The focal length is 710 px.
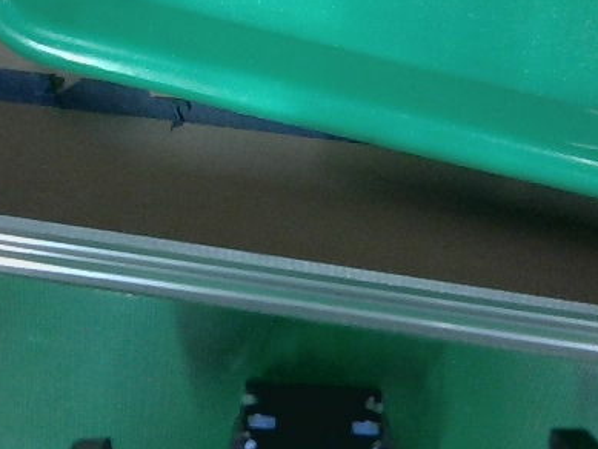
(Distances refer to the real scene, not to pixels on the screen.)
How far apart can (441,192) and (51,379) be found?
128 mm

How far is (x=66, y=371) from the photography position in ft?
0.565

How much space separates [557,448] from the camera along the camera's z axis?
0.146 metres

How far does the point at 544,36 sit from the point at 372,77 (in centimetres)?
5.3

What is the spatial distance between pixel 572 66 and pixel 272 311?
0.119m

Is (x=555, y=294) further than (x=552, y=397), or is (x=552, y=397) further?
(x=555, y=294)

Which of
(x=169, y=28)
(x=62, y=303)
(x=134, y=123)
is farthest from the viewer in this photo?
(x=134, y=123)

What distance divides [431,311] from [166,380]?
2.58 inches

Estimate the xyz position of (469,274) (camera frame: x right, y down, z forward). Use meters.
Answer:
(0.056, 0.016, 0.236)

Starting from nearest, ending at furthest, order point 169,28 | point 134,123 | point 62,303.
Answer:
1. point 62,303
2. point 169,28
3. point 134,123

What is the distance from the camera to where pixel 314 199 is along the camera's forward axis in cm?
22.8

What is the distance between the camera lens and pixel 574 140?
0.662ft

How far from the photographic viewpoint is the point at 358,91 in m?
0.197

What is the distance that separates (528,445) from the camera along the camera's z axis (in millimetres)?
177

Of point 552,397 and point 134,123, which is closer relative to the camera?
point 552,397

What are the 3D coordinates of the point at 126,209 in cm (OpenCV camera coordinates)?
(-5.6, -0.5, 23.0)

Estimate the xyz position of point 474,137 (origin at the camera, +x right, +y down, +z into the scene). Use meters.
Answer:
(0.048, -0.024, 0.195)

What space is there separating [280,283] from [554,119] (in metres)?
0.097

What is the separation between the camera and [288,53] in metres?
0.202

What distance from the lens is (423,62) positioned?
0.211 metres

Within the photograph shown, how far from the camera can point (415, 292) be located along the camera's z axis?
0.179 meters

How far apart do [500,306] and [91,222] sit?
0.428 feet
